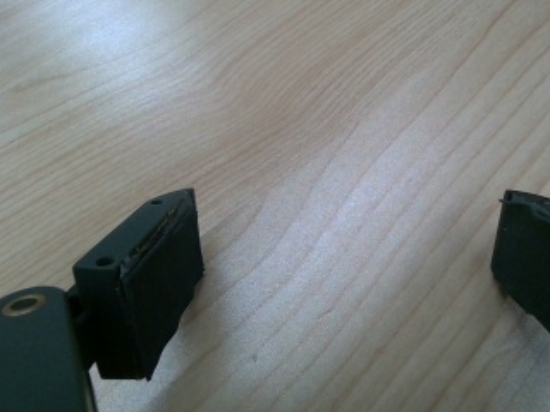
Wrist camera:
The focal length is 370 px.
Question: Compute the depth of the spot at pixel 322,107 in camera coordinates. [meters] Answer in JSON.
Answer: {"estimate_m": 0.124}

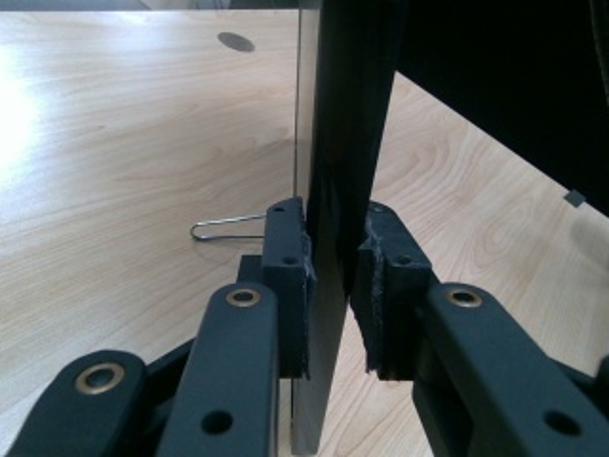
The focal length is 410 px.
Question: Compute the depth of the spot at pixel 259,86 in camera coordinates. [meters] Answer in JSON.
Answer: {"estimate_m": 0.457}

